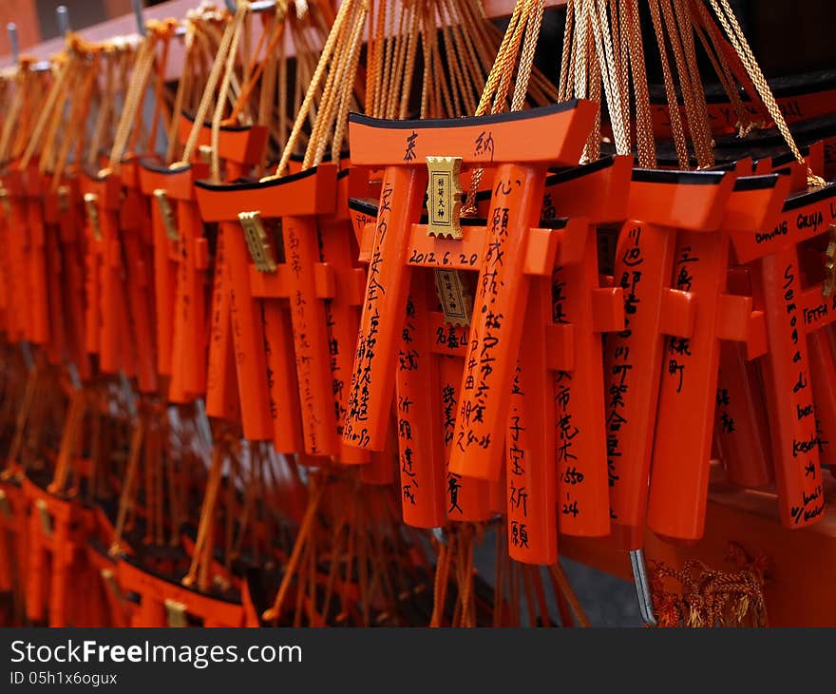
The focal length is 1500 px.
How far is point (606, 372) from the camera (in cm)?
66.4
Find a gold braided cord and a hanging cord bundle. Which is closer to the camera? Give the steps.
Gold braided cord: pixel (210, 89), depth: about 89.4 cm
Hanging cord bundle: pixel (139, 90), depth: about 101.8 cm
Compare the depths: 89.4 < 101.8
Closer: gold braided cord
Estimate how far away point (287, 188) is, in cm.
76.6
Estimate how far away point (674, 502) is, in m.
0.652
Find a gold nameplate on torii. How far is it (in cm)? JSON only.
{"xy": [444, 197], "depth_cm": 64.2}
